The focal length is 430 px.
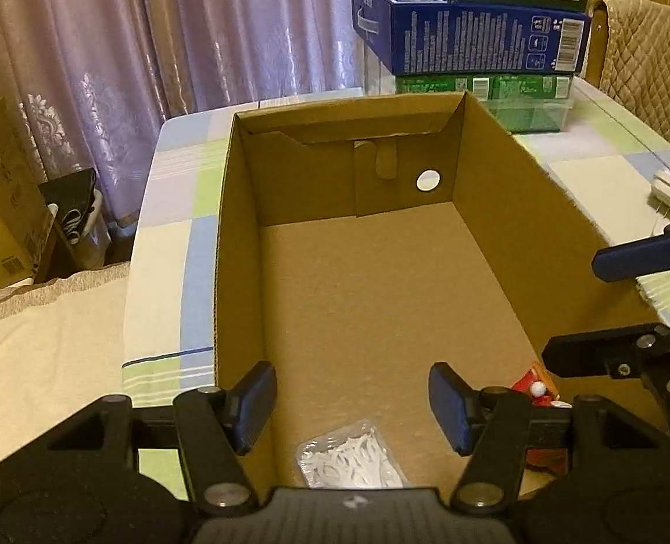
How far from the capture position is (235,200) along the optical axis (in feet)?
0.988

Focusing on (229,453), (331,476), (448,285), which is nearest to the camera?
(229,453)

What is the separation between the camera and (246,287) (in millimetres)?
293

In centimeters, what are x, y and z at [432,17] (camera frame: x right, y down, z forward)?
(10.6, -28.4, 41.7)

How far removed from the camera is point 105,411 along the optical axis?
0.083m

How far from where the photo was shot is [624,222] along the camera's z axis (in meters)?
0.418

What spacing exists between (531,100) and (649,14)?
0.477 m

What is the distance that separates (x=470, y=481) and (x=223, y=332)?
0.155m

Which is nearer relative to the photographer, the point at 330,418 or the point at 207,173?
the point at 330,418

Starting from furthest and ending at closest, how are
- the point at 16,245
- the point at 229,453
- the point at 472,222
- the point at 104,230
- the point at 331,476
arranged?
the point at 104,230
the point at 16,245
the point at 472,222
the point at 331,476
the point at 229,453

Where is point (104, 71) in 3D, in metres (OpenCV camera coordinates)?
(-0.800, -0.679, 1.224)

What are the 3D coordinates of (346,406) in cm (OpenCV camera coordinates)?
(0.7, 9.5, 29.7)

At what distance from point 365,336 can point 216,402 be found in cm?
24.4

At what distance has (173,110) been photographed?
1355 millimetres

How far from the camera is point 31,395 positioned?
0.602 meters

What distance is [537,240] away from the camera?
290 mm

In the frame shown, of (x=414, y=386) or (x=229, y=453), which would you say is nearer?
(x=229, y=453)

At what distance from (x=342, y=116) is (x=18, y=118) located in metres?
1.505

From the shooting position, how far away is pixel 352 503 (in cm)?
5.8

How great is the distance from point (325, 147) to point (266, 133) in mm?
55

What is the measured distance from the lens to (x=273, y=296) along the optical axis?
0.371m

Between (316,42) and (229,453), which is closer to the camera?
(229,453)

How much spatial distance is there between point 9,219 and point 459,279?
96.7 cm
